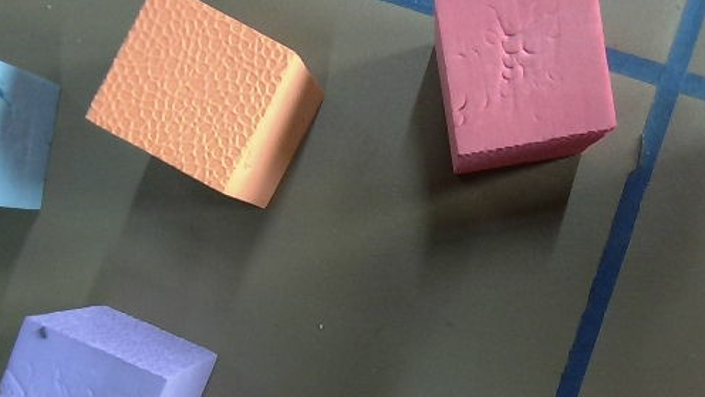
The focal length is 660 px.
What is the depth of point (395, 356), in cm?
30.7
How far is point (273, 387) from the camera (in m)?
0.310
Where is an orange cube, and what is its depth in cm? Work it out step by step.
Pixel: (208, 94)
Edge pixels: (121, 48), (298, 144)
Size in the image = sqrt((298 - 121)**2 + (144 - 48)**2) = 201 px
True size ~ 7.9 cm
Distance = focal length * true size / size in the image = 660 * 7.9 / 201 = 25.9 cm
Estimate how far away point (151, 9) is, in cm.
24.7
